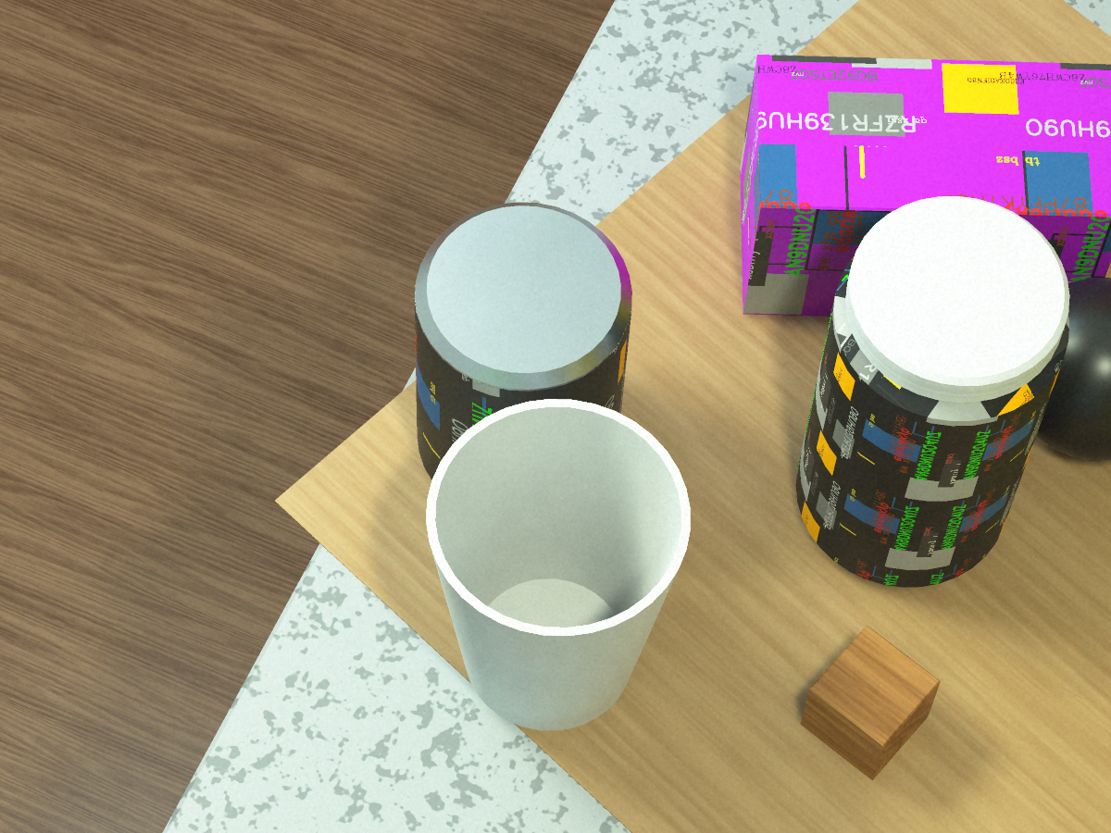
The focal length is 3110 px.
distance camera the jar located at <931, 390>
[1] 0.52 meters
[2] 1.92 meters
[3] 3.70 meters
[4] 1.00 meters
=> [4] 1.00 meters
distance camera the cube located at <869, 702>
[1] 0.49 meters
[2] 1.07 meters
[3] 5.03 meters
[4] 2.32 meters
=> [2] 1.07 meters
distance camera the can located at <516, 319>
[1] 2.38 meters
[2] 1.58 meters
[3] 1.05 meters
=> [3] 1.05 meters
distance camera the spot at <377, 483>
[1] 1.14 meters
[2] 0.45 meters
[3] 1.82 meters
[4] 0.71 meters
=> [1] 1.14 meters
distance camera the cup located at <555, 554>
[1] 0.74 meters
[2] 1.11 meters
=> [2] 1.11 meters
distance camera the spot at <493, 443>
[1] 1.04 meters
[2] 1.47 meters
[3] 2.08 meters
=> [1] 1.04 meters
the camera and the spot at <227, 142> less than 5 meters apart?
[1] No
[2] Yes
=> [2] Yes
